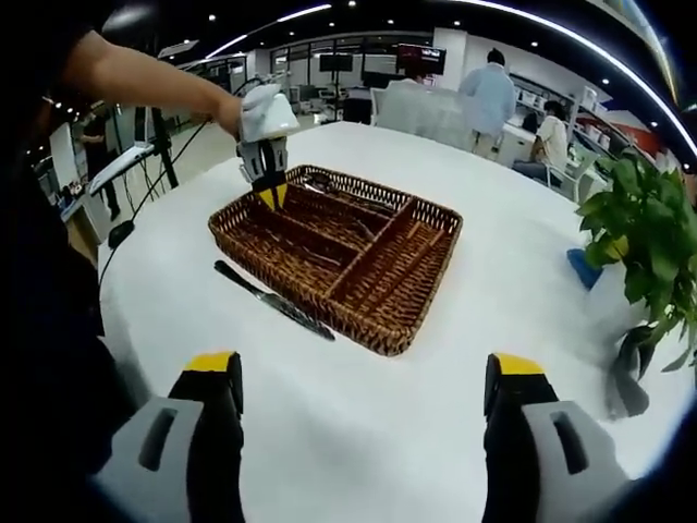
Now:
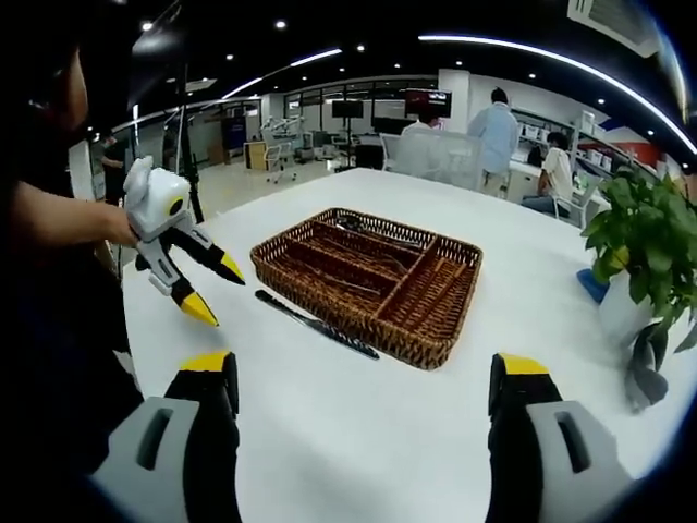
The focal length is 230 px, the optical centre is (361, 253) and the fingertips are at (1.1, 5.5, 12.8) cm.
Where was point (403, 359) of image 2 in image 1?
[360, 342]
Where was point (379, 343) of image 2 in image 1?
[334, 323]
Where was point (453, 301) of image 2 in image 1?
[425, 274]
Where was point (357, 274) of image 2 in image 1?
[317, 241]
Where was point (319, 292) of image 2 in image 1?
[270, 264]
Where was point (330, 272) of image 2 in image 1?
[290, 238]
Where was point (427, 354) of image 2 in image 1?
[384, 341]
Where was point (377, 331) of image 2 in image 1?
[330, 311]
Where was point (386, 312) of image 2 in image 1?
[344, 286]
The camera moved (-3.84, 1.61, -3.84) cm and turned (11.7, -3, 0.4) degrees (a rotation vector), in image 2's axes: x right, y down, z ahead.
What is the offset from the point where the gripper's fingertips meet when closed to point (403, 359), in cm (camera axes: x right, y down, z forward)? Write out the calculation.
In image 1: (360, 342)
Lens distortion: too large to triangulate
Estimated depth ≈ 25.2 cm
Right of the camera ≈ 5.1 cm
Down from the camera ≈ 12.7 cm
Offset = (right, down, depth) - fingertips = (5.1, 12.7, 25.2) - (1.1, 5.5, 12.8) = (4.0, 7.2, 12.4) cm
Between the fingers? no
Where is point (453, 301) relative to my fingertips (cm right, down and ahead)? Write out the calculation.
In image 1: (425, 274)
Lens distortion: too large to triangulate
Estimated depth ≈ 33.5 cm
Right of the camera ≈ 14.5 cm
Down from the camera ≈ 7.5 cm
Offset = (right, down, depth) - fingertips = (14.5, 7.5, 33.5) - (1.1, 5.5, 12.8) = (13.4, 2.0, 20.7) cm
Between the fingers? no
